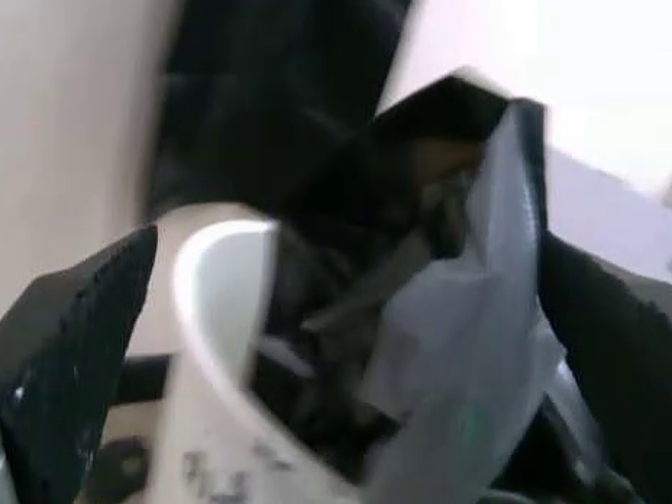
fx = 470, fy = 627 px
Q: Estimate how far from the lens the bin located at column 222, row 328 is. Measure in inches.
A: 14.5 in.
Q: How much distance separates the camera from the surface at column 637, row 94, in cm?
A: 122.7 cm.
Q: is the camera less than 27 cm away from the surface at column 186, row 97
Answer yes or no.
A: No.
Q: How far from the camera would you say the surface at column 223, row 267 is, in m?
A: 0.355 m.
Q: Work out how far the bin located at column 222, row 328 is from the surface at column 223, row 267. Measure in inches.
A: 1.5 in.
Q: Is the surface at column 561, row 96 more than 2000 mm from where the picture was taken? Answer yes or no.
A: No.
